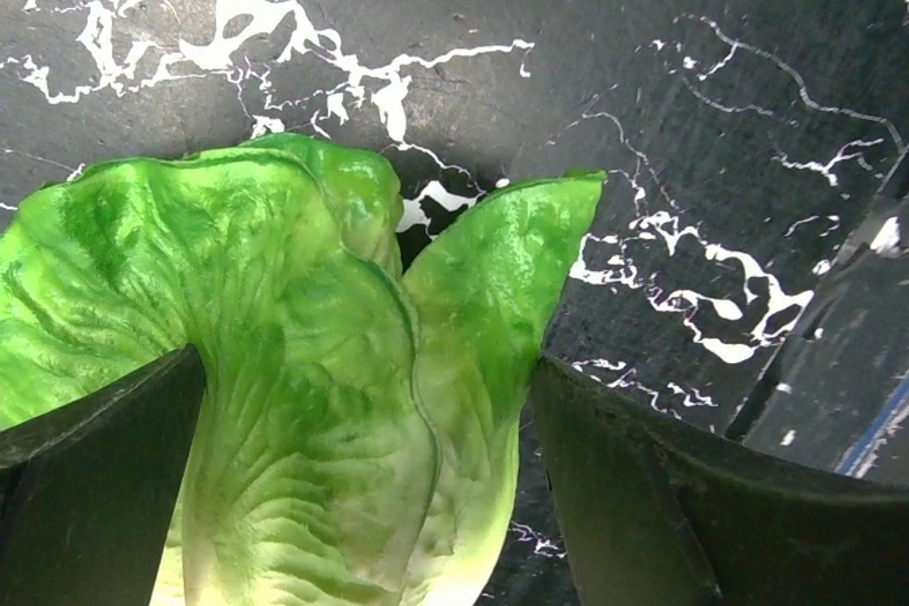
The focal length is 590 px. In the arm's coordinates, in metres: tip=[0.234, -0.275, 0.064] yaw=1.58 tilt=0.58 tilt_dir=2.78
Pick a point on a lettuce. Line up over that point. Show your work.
Lettuce: pixel (282, 369)
Spot straight below the gripper: (363, 366)
Offset right in the picture: about -0.022 m
Offset up in the picture: about 0.009 m
Picture right, in the arm's axes = (cos(yaw), sin(yaw)) = (cos(1.58), sin(1.58)) = (-0.009, 1.000)
Picture up, in the arm's axes = (-sin(yaw), cos(yaw)) = (-1.000, -0.009)
Move = offset right * picture right + offset up * picture up = -0.022 * (-0.009, 1.000) + 0.009 * (-1.000, -0.009) = (-0.009, -0.022) m
New position = tip + move = (0.234, -0.275) + (-0.009, -0.022) = (0.225, -0.297) m
Distance to move = sqrt((-0.009)^2 + (-0.022)^2) = 0.024 m
Already lined up (within 0.02 m)? 0.024 >= 0.02, so no
